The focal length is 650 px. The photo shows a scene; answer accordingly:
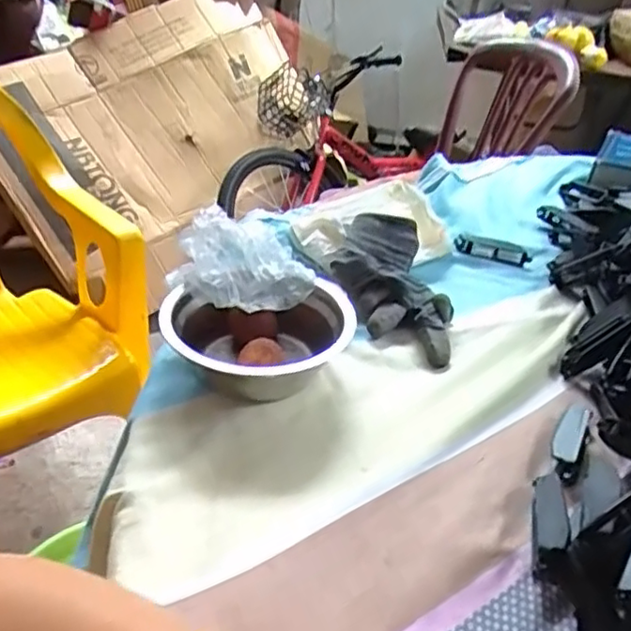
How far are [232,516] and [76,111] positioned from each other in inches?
84.25

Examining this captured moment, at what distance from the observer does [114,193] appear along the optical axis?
203.8 centimetres

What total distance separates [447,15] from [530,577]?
7.910 feet

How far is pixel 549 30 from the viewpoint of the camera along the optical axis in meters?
2.017

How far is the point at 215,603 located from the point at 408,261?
370 mm

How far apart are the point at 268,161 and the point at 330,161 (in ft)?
1.077

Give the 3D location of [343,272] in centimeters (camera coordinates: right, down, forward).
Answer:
(2.4, -3.8, 57.2)

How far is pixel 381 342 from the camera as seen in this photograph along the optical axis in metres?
0.527

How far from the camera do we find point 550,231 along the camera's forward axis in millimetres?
735

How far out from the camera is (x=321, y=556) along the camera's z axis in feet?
1.152

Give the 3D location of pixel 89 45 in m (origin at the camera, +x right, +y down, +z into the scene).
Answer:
(-0.855, -1.022, 2.458)

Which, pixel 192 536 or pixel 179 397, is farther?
pixel 179 397

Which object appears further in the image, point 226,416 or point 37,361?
point 37,361

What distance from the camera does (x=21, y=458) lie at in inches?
57.87

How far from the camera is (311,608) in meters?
0.323

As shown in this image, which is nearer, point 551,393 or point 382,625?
point 382,625

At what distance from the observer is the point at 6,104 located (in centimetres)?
129.0

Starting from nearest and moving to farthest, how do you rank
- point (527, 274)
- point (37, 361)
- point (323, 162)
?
point (527, 274), point (37, 361), point (323, 162)

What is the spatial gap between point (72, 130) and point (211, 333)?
199.2cm

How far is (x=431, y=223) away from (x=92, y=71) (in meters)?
1.986

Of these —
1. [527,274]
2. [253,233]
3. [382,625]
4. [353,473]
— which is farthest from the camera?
[527,274]

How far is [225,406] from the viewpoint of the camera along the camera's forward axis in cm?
45.2

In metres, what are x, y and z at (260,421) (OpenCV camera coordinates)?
(-0.038, 0.073, 0.444)
